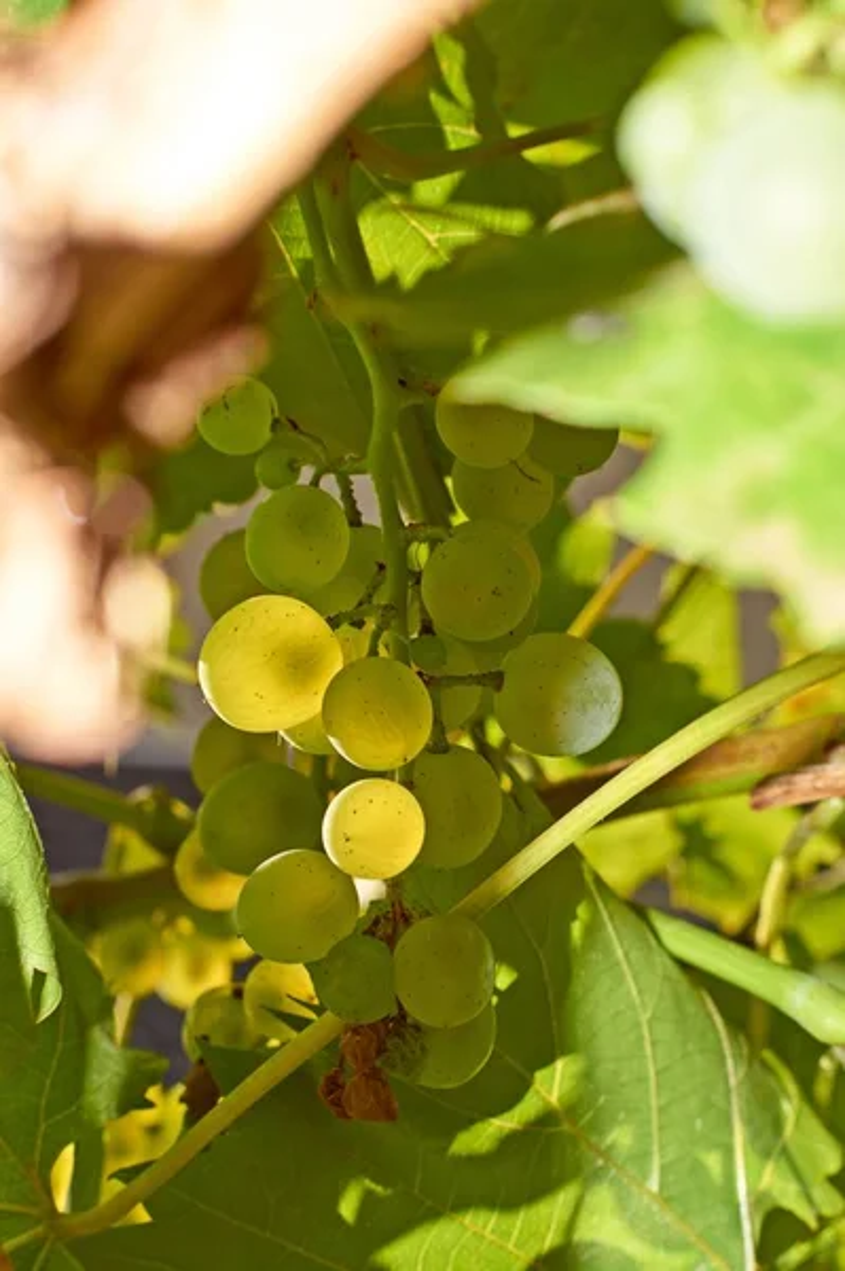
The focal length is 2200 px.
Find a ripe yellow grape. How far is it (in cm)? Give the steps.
Pixel: (267, 664)
Endpoints: (212, 708), (322, 619)
Span in pixels = √((322 - 212)² + (708 - 619)²) = 141 px
Actual span ≈ 1.5 cm
Distance from the camera = focal length · actual span / span in pixels = 2200 · 1.5 / 141 = 23.4 cm
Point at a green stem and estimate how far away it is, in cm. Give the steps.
Pixel: (202, 1132)
Endpoints: (54, 1238), (337, 1019)
Span in pixels = √((337 - 54)² + (1238 - 1019)²) = 358 px
Actual span ≈ 4.0 cm
Distance from the camera = focal length · actual span / span in pixels = 2200 · 4.0 / 358 = 24.6 cm
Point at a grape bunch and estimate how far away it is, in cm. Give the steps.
Pixel: (373, 738)
Endpoints: (329, 1100), (443, 395)
Span in pixels = √((443 - 329)² + (1100 - 395)²) = 714 px
Actual span ≈ 7.6 cm
Distance from the camera = focal length · actual span / span in pixels = 2200 · 7.6 / 714 = 23.4 cm
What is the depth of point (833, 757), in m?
0.271
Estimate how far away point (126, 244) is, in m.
0.158
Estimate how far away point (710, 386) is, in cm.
14.5
